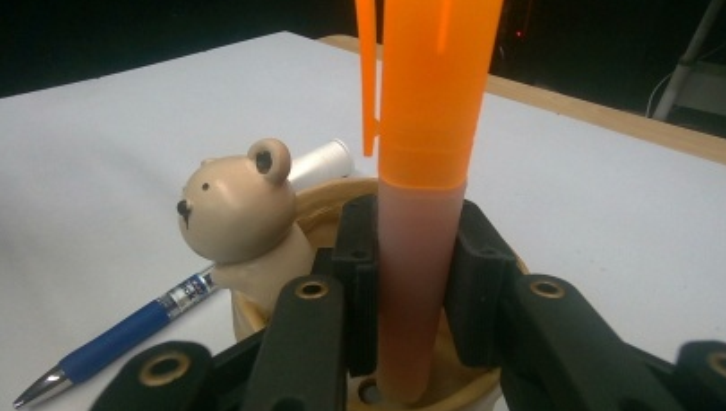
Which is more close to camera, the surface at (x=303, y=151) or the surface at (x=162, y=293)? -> The surface at (x=162, y=293).
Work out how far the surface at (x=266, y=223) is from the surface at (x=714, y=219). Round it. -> 0.27 m.
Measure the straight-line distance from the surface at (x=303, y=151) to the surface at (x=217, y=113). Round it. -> 0.11 m.
